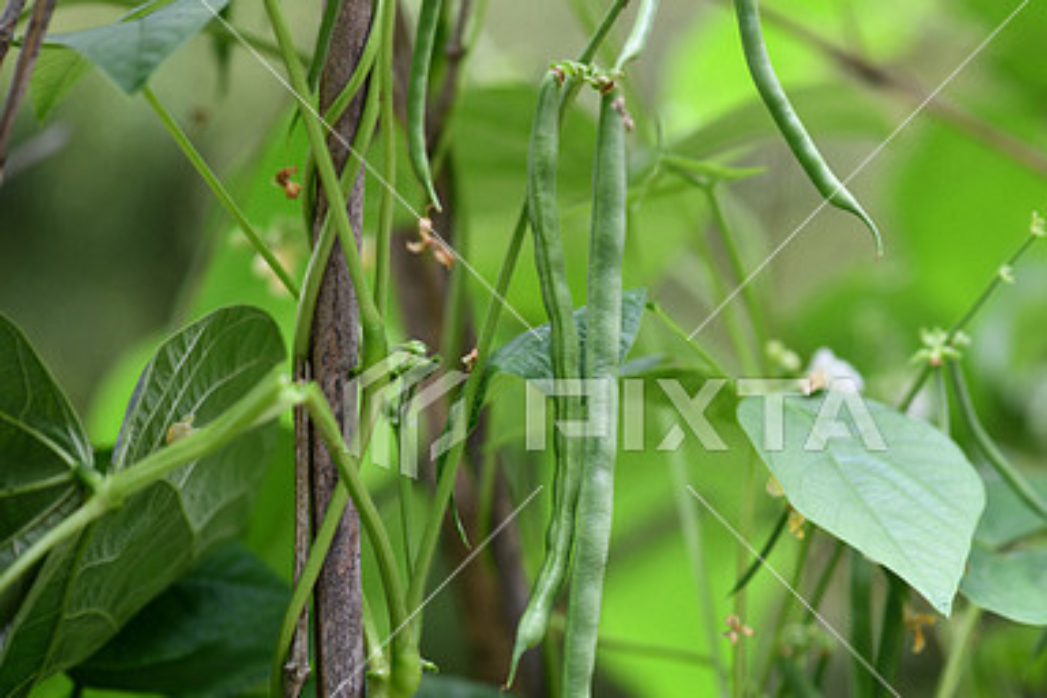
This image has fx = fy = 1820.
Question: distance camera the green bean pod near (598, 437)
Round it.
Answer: Approximately 0.43 metres

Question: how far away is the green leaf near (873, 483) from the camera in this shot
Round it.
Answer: Approximately 0.47 metres

